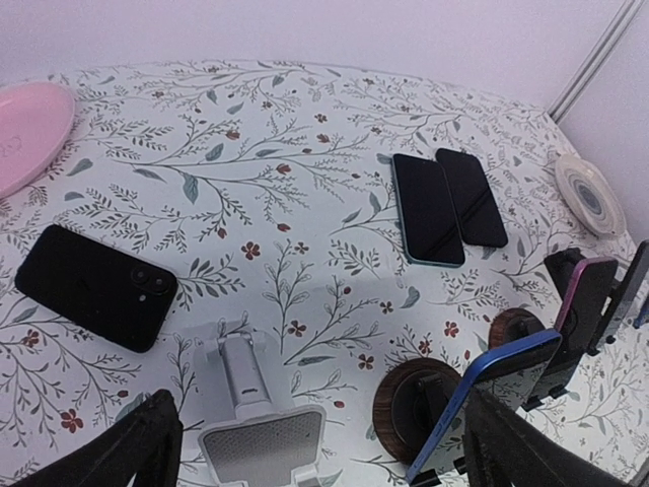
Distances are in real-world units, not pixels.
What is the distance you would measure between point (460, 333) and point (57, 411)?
0.35 meters

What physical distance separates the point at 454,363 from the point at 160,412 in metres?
0.27

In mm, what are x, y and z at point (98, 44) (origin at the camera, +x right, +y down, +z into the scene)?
(-313, -274, 364)

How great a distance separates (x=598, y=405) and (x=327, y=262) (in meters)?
0.37

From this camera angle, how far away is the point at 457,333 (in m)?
0.30

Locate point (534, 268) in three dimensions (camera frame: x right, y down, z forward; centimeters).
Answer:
(26.5, 3.7, 37.4)

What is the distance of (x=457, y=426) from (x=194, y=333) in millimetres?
196

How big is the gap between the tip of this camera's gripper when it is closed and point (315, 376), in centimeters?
16.8

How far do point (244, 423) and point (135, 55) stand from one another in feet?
1.62

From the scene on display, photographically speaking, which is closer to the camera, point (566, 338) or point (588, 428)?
point (566, 338)

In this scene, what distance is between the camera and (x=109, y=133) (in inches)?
13.03

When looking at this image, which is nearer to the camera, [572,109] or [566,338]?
[566,338]

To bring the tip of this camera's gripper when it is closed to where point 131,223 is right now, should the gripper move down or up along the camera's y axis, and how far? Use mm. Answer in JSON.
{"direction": "up", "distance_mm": 65}

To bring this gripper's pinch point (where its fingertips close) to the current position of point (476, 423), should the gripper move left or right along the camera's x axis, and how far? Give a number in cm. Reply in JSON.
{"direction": "right", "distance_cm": 4.4}

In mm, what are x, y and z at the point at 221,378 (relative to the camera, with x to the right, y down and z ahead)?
(-74, 103, 234)

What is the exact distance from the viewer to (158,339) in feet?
0.78

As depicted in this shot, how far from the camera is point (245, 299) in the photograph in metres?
0.27

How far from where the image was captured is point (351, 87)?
1.575 ft

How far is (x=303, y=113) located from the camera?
0.42 meters

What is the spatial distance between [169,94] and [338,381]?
0.38m

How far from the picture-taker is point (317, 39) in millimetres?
463

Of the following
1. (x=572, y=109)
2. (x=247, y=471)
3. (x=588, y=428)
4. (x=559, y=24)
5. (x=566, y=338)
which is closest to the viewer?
(x=247, y=471)

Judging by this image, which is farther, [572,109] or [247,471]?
[572,109]

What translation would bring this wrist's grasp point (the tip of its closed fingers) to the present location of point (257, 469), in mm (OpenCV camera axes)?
(-37, 80, 72)

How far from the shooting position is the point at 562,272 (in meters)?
0.37

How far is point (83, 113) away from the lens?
340 mm

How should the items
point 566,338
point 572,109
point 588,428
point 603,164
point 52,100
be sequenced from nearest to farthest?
point 566,338 < point 588,428 < point 52,100 < point 603,164 < point 572,109
